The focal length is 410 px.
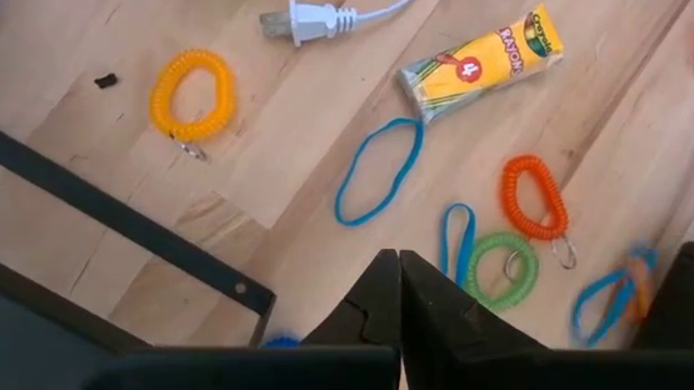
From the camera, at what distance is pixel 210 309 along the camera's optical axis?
9.47 inches

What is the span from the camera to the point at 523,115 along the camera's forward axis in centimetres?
25.7

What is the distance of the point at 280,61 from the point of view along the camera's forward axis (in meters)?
0.245

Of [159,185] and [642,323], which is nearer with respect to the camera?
[159,185]

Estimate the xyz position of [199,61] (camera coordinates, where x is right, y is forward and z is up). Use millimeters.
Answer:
(-85, 239, 77)

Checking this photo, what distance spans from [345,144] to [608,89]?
0.181m

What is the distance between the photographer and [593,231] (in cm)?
26.1

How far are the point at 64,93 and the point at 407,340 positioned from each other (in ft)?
0.803

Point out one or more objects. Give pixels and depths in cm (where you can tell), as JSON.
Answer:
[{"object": "blue band", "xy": [378, 168]}, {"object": "tabletop", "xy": [280, 131], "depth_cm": 24.5}, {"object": "green coil", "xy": [507, 269], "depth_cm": 25.4}, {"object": "yellow coil", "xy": [193, 94], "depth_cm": 24.0}, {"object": "white plug", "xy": [300, 21], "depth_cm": 22.3}, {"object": "wooden table", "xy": [80, 168], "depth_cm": 23.6}]

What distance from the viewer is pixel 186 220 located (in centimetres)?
24.0

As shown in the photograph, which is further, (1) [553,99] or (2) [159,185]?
(1) [553,99]

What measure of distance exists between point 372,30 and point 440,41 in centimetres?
4.4

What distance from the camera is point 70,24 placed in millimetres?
235

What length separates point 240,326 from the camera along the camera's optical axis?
0.794 ft

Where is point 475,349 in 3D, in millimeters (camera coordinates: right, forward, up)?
(19, 57, -22)

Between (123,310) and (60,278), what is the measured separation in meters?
0.039

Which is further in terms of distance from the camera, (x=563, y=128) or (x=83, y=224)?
(x=563, y=128)

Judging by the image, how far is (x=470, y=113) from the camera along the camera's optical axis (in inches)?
10.01
